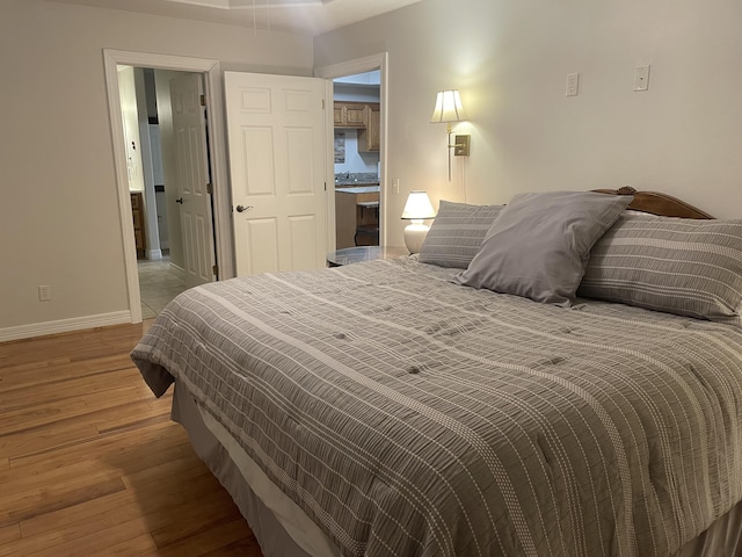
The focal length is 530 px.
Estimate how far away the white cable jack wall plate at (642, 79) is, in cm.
249.2
